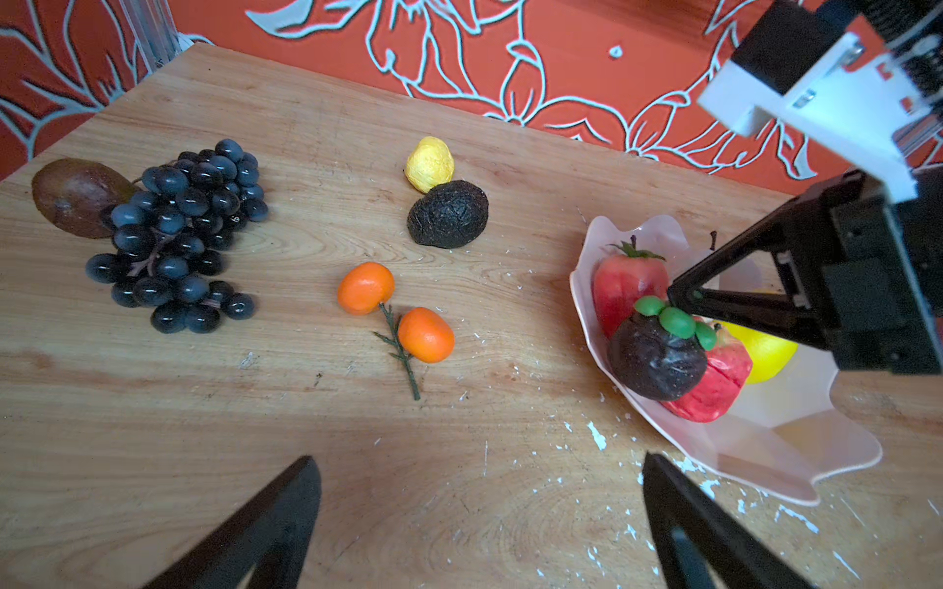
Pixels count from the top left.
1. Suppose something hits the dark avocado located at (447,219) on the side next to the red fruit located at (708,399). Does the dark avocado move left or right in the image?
left
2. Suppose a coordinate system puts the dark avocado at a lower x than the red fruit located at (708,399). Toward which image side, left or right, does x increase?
right
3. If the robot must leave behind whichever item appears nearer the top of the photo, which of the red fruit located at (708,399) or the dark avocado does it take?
the red fruit
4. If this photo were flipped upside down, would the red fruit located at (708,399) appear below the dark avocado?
no
